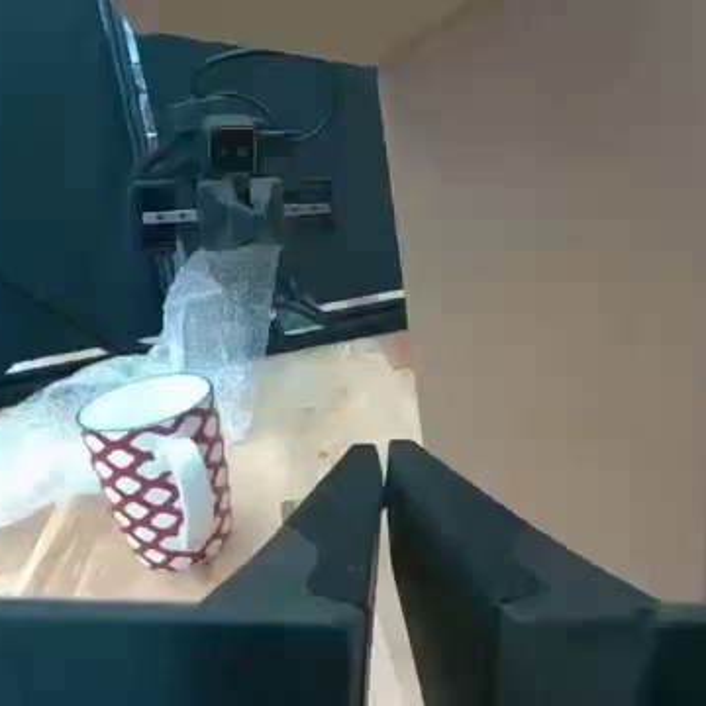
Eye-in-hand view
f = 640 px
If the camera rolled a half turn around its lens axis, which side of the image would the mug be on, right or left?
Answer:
right
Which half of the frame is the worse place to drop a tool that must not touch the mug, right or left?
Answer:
left
